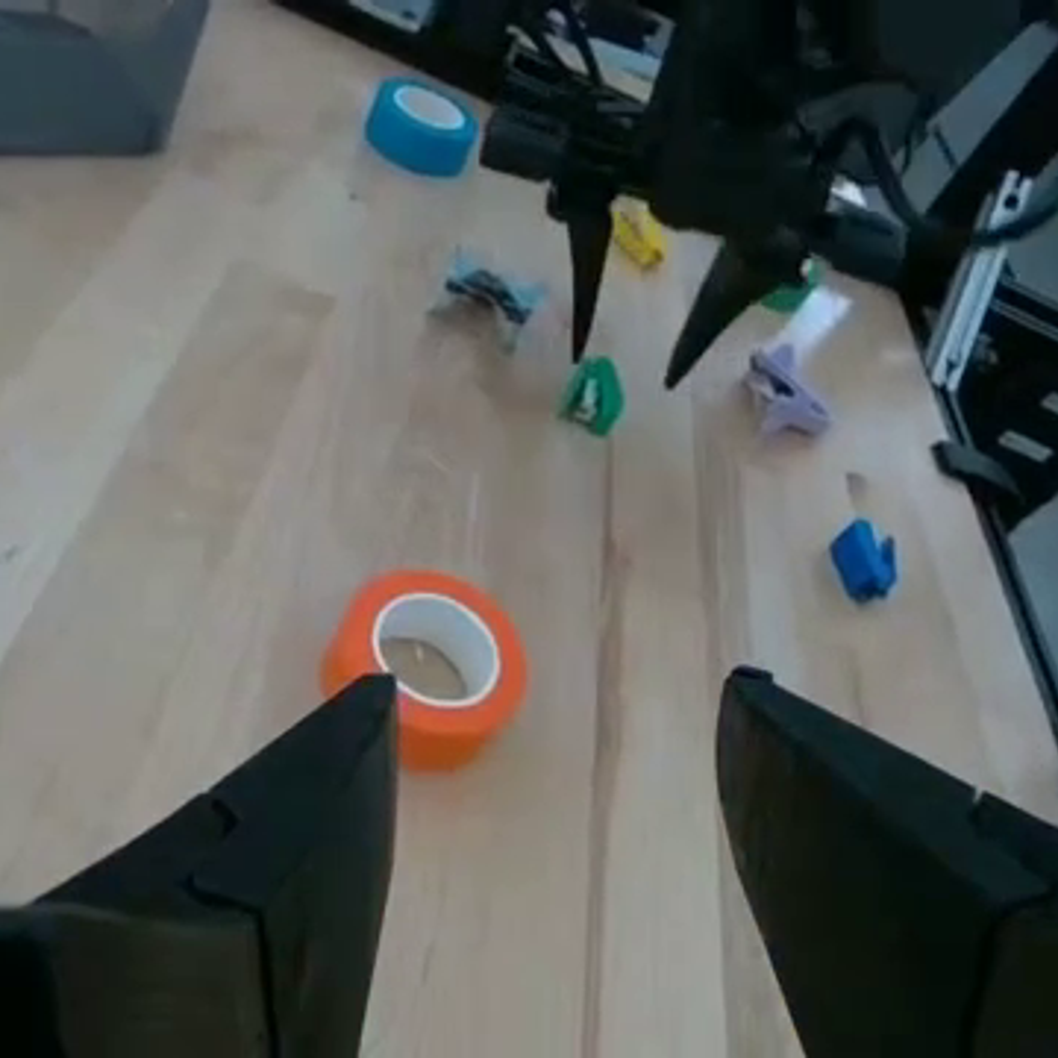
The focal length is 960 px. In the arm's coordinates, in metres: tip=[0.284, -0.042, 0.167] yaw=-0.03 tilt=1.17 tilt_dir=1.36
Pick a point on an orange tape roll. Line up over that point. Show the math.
Orange tape roll: at (433, 668)
Spot straight below the gripper: below the image
Offset right in the image ≈ 0.046 m
Offset up in the image ≈ 0.133 m
Image right, in the arm's axes = (cos(yaw), sin(yaw)) = (cos(-0.03), sin(-0.03)) = (1.000, -0.030)
Image up, in the arm's axes = (-sin(yaw), cos(yaw)) = (0.030, 1.000)
Move = offset right × image right + offset up × image up = 0.046 × (1.000, -0.030) + 0.133 × (0.030, 1.000) = (0.050, 0.132) m
Goal = tip + move = (0.284, -0.042) + (0.050, 0.132) = (0.334, 0.090) m
Length of the move = √(0.050² + 0.132²) = 0.141 m
Lined up before moving (within 0.02 m)? 0.141 ≥ 0.02, so no
